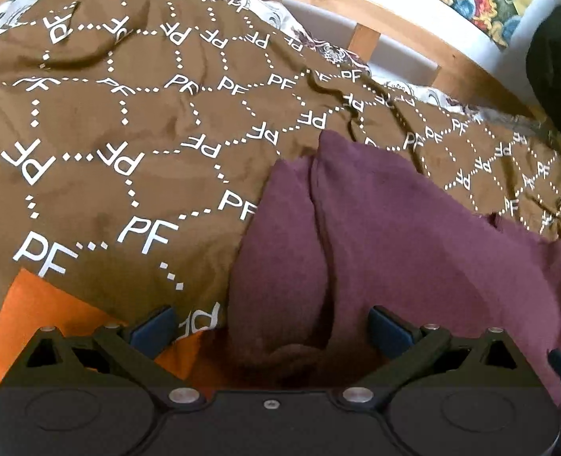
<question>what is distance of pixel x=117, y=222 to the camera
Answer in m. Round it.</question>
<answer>Approximately 0.17 meters.</answer>
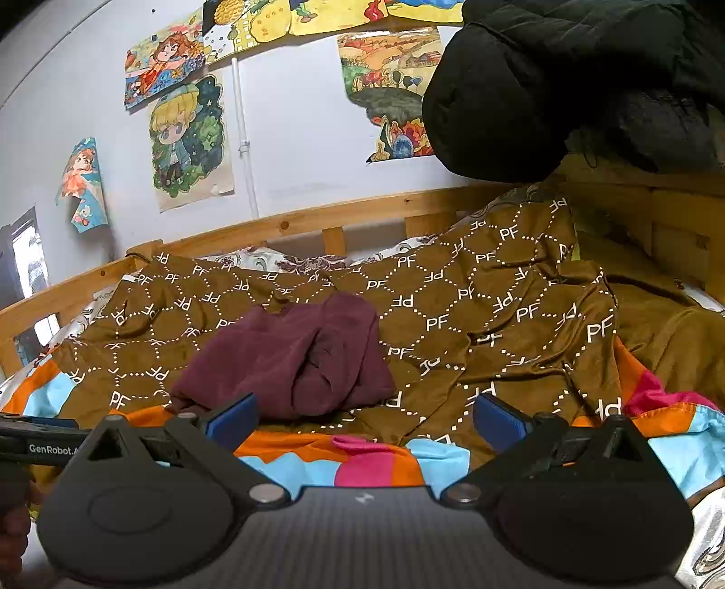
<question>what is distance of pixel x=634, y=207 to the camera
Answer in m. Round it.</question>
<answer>Approximately 0.40 meters.</answer>
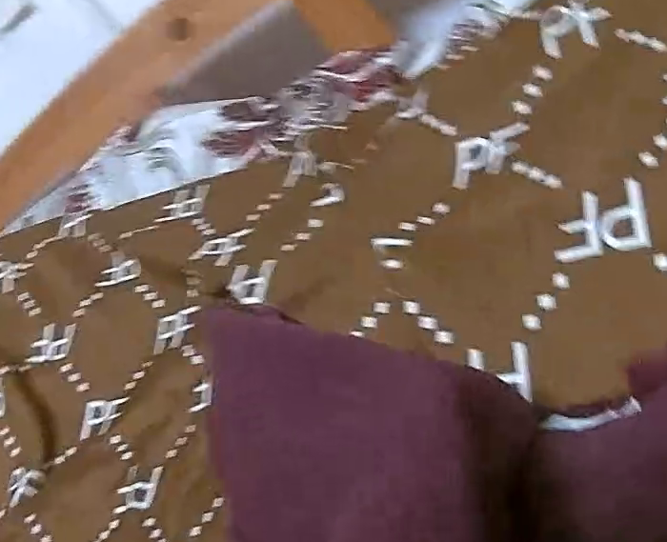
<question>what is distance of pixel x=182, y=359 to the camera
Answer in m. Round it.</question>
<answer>Approximately 0.40 meters.</answer>
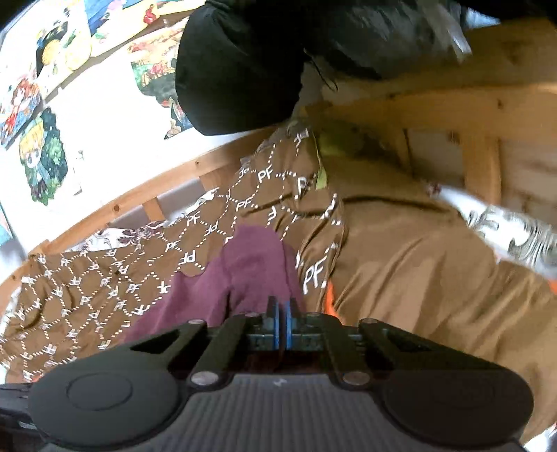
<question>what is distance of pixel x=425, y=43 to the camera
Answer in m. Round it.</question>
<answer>Approximately 0.14 meters.</answer>
